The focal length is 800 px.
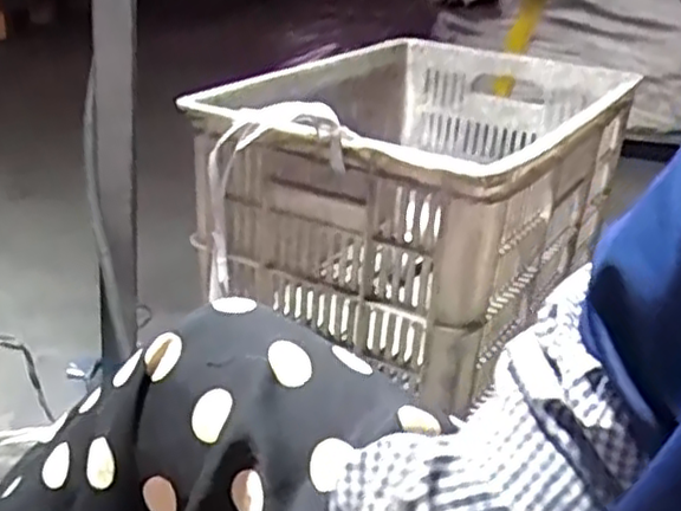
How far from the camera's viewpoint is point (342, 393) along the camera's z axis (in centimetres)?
41.1

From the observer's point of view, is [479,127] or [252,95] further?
[479,127]

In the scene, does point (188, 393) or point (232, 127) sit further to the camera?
point (232, 127)

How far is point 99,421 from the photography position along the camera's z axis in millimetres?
436

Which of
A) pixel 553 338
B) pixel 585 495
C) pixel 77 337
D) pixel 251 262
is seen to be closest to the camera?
pixel 585 495

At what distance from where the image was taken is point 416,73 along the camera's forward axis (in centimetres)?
108.5

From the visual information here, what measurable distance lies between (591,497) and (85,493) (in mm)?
260

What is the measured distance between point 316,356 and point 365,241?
0.867 ft

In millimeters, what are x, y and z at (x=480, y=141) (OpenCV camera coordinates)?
(186, -152, 1076)

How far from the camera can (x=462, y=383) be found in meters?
0.705

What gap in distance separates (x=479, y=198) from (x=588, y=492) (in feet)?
1.003

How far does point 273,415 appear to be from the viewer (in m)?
0.393

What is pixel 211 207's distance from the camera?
746mm

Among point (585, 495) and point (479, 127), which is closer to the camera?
point (585, 495)

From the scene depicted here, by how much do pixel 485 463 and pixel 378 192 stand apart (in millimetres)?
341

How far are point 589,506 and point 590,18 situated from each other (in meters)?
2.183

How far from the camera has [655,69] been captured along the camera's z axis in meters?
2.281

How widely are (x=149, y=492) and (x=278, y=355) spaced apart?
0.325 feet

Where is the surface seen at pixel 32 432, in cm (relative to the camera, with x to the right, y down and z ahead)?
(-26.4, 15.2, 66.8)

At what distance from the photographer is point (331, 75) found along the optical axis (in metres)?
0.943

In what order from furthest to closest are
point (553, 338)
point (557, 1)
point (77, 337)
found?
1. point (557, 1)
2. point (77, 337)
3. point (553, 338)

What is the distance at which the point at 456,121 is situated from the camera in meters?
1.084

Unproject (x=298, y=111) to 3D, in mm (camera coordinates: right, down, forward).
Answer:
(-34, -117, 651)
